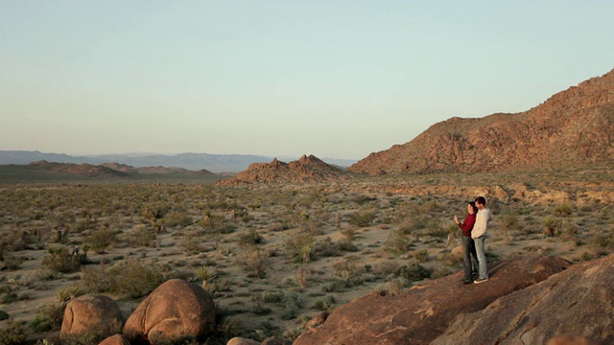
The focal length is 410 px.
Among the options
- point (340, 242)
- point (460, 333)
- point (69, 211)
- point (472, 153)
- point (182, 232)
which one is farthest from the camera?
point (472, 153)

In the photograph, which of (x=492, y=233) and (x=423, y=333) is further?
(x=492, y=233)

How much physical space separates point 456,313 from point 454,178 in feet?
166

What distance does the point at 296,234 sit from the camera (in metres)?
22.1

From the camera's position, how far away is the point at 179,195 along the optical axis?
4675 centimetres

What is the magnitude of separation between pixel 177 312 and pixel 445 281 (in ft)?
17.8

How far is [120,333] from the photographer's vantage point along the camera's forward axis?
8.56m

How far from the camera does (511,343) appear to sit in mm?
4043

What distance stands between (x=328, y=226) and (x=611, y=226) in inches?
563

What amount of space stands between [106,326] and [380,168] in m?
71.4

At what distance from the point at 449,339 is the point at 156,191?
5130 cm

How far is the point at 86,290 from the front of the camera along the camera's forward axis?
1266 cm

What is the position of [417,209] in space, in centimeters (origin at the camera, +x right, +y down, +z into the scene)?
(753, 251, 2798)

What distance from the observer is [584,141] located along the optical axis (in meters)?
54.8

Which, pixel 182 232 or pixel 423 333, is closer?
pixel 423 333

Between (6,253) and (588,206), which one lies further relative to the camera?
(588,206)

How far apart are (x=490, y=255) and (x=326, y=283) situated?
22.0 ft

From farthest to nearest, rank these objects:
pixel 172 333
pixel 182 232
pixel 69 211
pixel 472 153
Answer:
pixel 472 153 → pixel 69 211 → pixel 182 232 → pixel 172 333

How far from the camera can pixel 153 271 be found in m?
12.9

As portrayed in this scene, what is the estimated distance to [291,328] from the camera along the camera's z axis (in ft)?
31.9

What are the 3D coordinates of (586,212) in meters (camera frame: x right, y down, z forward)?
(16.62, 2.37, 24.47)

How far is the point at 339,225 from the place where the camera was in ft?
79.3

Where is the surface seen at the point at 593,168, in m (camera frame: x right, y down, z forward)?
(32.82, -0.49, 47.19)
